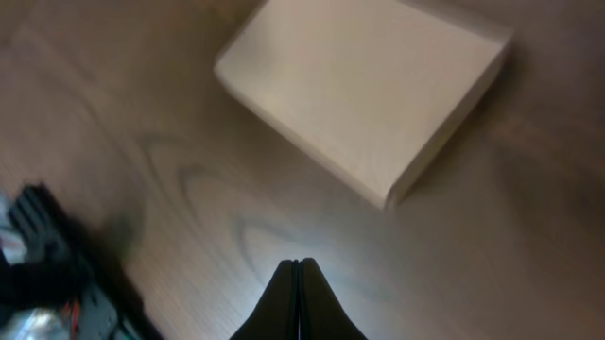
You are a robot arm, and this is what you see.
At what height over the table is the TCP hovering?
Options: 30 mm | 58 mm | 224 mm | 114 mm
224 mm
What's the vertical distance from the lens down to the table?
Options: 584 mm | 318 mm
318 mm
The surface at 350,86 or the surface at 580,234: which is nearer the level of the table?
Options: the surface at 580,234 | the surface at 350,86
the surface at 580,234
